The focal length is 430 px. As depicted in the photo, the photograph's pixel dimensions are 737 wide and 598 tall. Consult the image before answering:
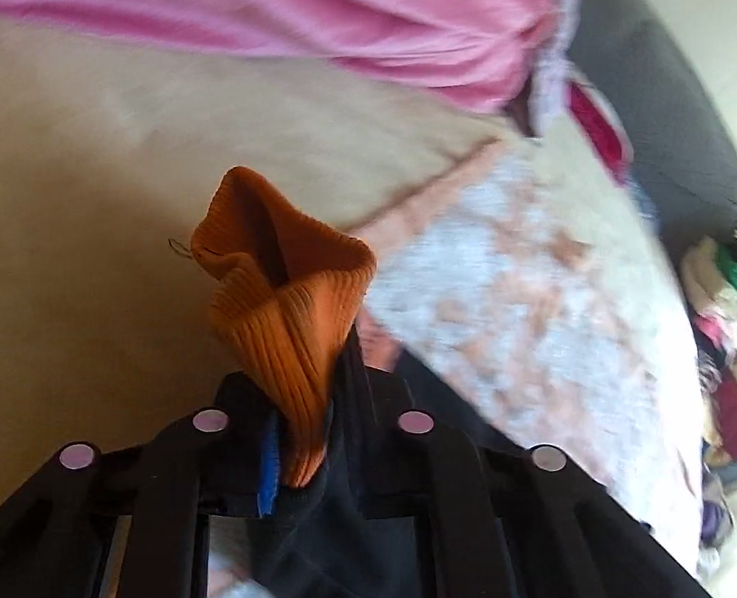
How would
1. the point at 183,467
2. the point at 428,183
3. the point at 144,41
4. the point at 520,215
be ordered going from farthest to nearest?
the point at 520,215, the point at 428,183, the point at 144,41, the point at 183,467

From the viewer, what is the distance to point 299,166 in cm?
23.3

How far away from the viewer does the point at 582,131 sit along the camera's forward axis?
46.64 inches

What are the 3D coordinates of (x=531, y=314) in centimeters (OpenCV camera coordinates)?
(13.9, 1.6, 35.2)

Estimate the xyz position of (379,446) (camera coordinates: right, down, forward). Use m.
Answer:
(0.003, 0.028, 0.079)

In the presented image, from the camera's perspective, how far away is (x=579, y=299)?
1.431 feet

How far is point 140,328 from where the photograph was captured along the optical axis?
138 mm

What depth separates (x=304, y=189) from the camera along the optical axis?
227mm

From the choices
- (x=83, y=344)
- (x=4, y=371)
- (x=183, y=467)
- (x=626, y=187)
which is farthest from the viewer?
(x=626, y=187)

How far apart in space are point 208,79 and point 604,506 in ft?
0.857

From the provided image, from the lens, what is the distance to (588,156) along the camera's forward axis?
3.376 ft

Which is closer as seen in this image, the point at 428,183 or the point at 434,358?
the point at 434,358

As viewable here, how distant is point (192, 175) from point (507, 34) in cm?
32.9

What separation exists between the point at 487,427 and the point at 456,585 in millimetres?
195

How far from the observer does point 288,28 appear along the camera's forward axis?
0.214 m

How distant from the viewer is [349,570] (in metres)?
0.146

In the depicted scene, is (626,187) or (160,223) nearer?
(160,223)

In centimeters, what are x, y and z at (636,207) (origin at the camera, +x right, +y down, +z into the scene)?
(102.4, -29.8, 138.6)

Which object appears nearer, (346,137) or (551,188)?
(346,137)

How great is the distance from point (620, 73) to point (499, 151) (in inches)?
61.20

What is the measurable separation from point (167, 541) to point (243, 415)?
0.116 ft

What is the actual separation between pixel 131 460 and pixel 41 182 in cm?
12.5

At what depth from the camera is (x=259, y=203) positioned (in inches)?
4.70
